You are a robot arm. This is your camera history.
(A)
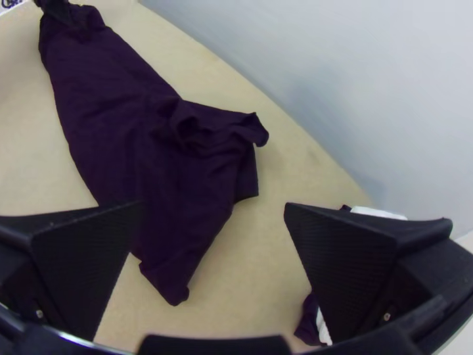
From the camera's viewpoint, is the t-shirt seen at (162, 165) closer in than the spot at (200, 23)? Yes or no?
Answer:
Yes.
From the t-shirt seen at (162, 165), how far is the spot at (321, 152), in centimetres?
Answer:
~33.0 cm.
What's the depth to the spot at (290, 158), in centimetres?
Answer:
~41.3 cm.
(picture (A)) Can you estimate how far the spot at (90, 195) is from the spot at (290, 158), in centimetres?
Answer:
~34.0 cm.
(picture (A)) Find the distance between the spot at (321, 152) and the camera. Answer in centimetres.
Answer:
~45.4 cm.
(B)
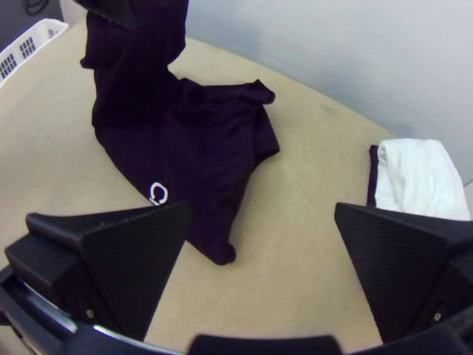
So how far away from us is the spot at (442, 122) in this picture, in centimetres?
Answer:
~40.7 cm.
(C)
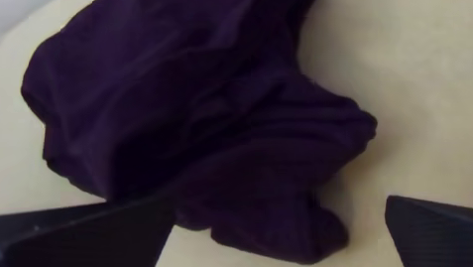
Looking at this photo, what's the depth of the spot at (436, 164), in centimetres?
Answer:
~16.2 cm.
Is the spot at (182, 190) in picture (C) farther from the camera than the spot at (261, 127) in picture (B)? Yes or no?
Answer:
No.
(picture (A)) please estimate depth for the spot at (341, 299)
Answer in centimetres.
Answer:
~6.5 cm.
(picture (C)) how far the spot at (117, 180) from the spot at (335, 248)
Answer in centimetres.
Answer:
~11.3 cm.
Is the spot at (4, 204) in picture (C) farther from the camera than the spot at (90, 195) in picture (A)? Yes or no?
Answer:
Yes.
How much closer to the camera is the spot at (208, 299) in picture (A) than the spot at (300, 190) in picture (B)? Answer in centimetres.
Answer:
6.5 cm.
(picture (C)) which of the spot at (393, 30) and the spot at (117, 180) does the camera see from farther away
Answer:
The spot at (393, 30).
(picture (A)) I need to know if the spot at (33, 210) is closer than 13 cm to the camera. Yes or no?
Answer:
No.
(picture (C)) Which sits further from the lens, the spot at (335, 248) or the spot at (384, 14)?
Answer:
The spot at (384, 14).
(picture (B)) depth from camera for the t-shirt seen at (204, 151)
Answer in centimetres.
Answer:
~30.1 cm.
